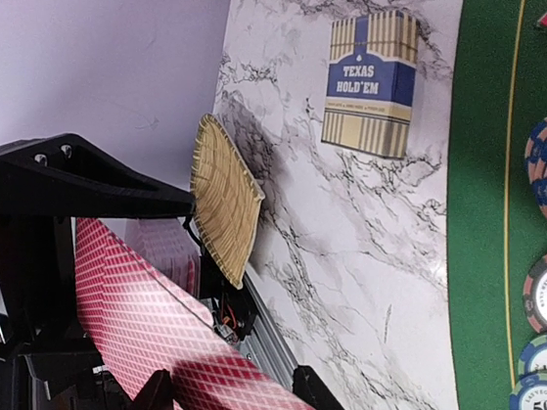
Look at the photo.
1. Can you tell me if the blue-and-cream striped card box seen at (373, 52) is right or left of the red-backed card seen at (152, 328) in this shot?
right
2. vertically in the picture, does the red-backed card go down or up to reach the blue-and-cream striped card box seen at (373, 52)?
up
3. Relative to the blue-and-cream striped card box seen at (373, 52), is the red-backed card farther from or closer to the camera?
closer
